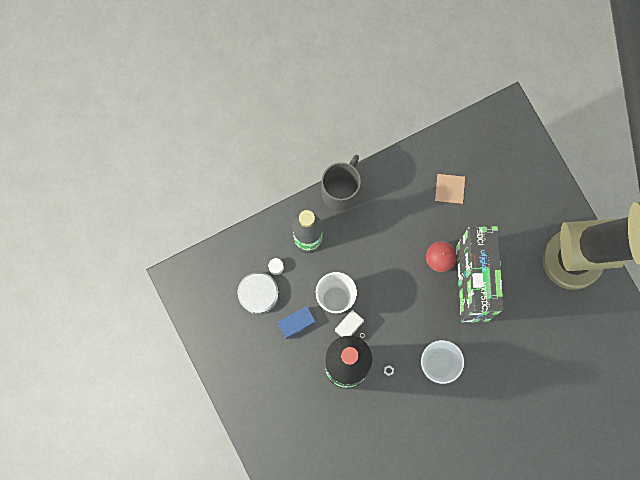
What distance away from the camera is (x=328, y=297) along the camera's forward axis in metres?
2.337

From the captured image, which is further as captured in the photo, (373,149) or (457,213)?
(373,149)

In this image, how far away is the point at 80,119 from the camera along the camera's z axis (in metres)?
3.083

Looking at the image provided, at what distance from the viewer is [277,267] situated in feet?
7.620

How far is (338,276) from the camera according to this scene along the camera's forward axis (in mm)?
2255

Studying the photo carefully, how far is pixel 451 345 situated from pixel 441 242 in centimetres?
21.9

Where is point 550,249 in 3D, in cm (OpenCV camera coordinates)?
(48.3, 2.0, 232.3)

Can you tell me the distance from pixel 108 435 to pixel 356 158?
1.119 m

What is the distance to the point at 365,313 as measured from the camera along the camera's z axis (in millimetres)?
2335

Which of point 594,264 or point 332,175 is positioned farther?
point 332,175

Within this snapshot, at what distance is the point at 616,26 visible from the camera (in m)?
1.790

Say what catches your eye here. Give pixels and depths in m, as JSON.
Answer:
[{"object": "bottle", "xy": [348, 361], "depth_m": 2.006}, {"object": "can", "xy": [258, 293], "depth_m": 2.308}]

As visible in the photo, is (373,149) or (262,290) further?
(373,149)

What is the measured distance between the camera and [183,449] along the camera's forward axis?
2917mm

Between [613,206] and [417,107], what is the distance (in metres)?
0.601

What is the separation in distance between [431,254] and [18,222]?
1.282m

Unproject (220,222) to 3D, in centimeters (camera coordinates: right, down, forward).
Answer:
(-27.2, -4.8, 302.8)

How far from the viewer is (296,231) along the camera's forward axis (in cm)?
221.2
